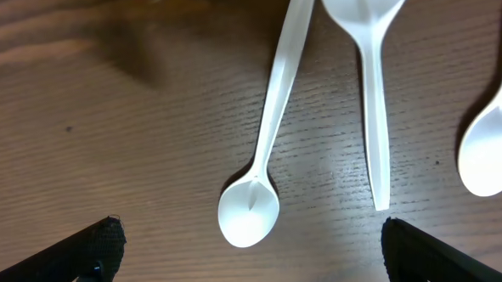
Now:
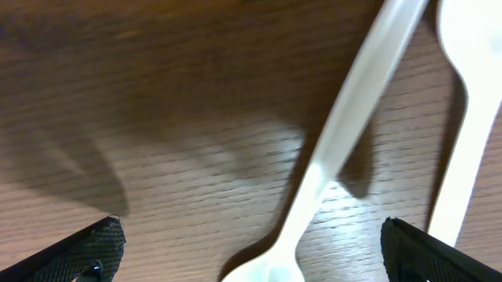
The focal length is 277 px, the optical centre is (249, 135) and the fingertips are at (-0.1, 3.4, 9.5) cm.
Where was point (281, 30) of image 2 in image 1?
[237, 17]
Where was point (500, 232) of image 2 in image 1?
[429, 161]
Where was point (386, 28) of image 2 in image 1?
[296, 11]
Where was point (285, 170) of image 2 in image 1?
[253, 110]
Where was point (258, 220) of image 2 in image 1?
[240, 149]
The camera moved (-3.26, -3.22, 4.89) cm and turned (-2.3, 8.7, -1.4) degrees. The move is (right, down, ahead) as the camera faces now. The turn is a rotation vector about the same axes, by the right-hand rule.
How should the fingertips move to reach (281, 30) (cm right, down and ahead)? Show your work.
In image 1: (237, 17)
Lens distortion: small
With the camera's turn undone = (237, 17) rotated by (2.3, -8.7, 1.4) degrees = (197, 1)
Parallax in x = 197 - 281 = -84 px
Pixels from centre = 197 - 249 = -52 px
Depth = (focal length · move right - pixels from centre · move ahead) / parallax = (277 · (-3.26) - (-52) · 4.89) / (-84) = (-903.02 - (-254.28)) / (-84) = -648.74 / (-84) = 7.7 cm
Right of the camera = (x - centre x) · depth / focal length = (281 - 249) · 7.7 / 277 = 0.9 cm
Down from the camera = (y - centre y) · depth / focal length = (30 - 135) · 7.7 / 277 = -2.9 cm
Offset = (right, down, depth) - fingertips = (0.9, -2.9, 7.7) - (-0.1, 3.4, 9.5) = (1.0, -6.3, -1.8) cm
Would the fingertips close on that exact spot? no
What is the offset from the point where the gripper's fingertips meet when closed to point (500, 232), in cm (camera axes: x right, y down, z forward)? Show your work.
In image 1: (429, 161)
Lens distortion: small
With the camera's turn undone = (429, 161) rotated by (2.3, -8.7, 1.4) degrees = (373, 152)
Parallax in x = 373 - 500 = -127 px
Pixels from centre = 373 - 249 = 124 px
Depth = (focal length · move right - pixels from centre · move ahead) / parallax = (277 · (-3.26) - 124 · 4.89) / (-127) = (-903.02 - 606.36) / (-127) = -1509.38 / (-127) = 11.9 cm
Right of the camera ≈ 11.0 cm
Down from the camera ≈ 4.2 cm
Offset = (right, down, depth) - fingertips = (11.0, 4.2, 11.9) - (-0.1, 3.4, 9.5) = (11.1, 0.8, 2.4) cm
Would the fingertips close on that exact spot? no
